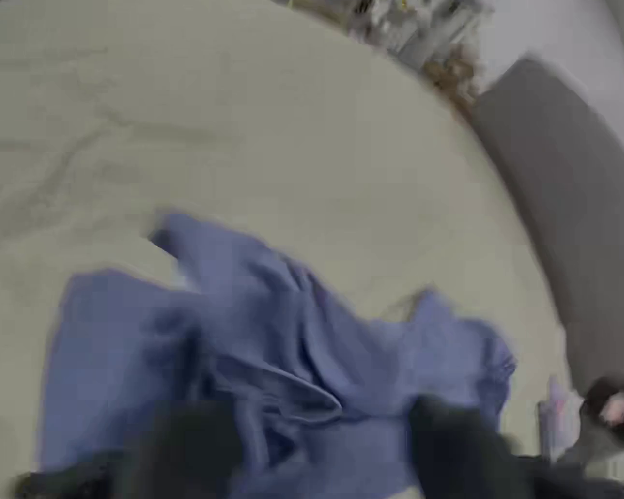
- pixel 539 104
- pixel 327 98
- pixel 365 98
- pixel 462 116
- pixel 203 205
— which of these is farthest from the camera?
pixel 462 116

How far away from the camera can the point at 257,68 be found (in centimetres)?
37.5

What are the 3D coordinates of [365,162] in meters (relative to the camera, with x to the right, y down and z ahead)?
(0.077, -0.129, 0.388)

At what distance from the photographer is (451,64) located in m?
4.359

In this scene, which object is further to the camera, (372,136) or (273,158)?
(372,136)

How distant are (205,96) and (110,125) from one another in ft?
0.401

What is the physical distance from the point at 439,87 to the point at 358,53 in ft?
16.288

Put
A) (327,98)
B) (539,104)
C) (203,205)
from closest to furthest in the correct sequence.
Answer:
(203,205) → (327,98) → (539,104)

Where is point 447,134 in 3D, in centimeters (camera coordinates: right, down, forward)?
(44.1, -39.3, 79.6)

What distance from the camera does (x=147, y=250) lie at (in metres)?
0.175

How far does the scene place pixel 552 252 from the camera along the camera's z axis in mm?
639

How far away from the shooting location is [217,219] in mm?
218

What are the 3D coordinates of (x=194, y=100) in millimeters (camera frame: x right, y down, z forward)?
(-134, -173, 271)

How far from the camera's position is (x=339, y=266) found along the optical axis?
0.867 ft

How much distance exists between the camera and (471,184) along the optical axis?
2.158 ft

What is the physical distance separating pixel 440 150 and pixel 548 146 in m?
0.502

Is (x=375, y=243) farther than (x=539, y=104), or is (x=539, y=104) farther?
(x=539, y=104)

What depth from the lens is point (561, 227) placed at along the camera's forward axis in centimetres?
62.0

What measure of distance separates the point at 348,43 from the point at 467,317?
96.1 cm

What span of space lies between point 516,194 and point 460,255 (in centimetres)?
64.6

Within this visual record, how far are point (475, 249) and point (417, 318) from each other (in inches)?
11.32

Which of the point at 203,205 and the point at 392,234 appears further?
the point at 392,234

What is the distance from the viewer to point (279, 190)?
0.270 meters
